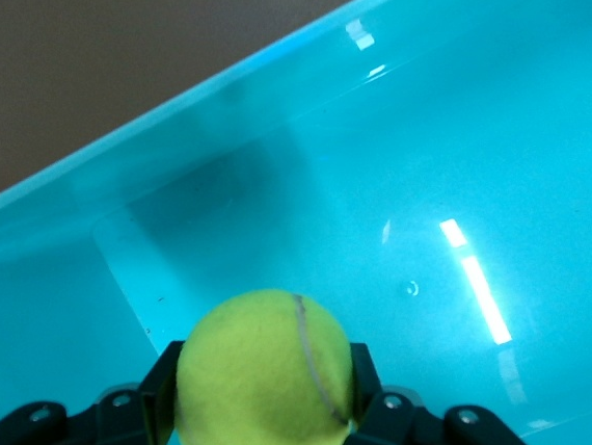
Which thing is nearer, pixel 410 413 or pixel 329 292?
pixel 410 413

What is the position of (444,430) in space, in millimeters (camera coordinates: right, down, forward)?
(39, 55, 106)

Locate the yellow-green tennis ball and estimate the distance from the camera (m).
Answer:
(266, 375), 0.117 m

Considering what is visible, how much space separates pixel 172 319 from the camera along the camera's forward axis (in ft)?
0.81

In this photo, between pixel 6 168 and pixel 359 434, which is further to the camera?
pixel 6 168

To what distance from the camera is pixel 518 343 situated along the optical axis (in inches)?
9.08

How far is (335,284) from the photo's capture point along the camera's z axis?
0.23 meters

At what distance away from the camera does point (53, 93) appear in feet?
0.73

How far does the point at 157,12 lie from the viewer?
8.29 inches

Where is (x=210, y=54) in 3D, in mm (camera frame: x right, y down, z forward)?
(-46, -90, 213)

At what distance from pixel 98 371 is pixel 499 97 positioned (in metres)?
0.25

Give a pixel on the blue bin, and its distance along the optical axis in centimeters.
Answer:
[274, 173], 22.3 centimeters

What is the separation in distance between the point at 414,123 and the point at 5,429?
20.4cm

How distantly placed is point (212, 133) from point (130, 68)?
7.5cm

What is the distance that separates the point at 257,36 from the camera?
209mm

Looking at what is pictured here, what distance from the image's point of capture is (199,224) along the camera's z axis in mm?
233

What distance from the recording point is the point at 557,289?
0.22 m

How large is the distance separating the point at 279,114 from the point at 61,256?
142mm

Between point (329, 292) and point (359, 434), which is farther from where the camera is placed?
point (329, 292)
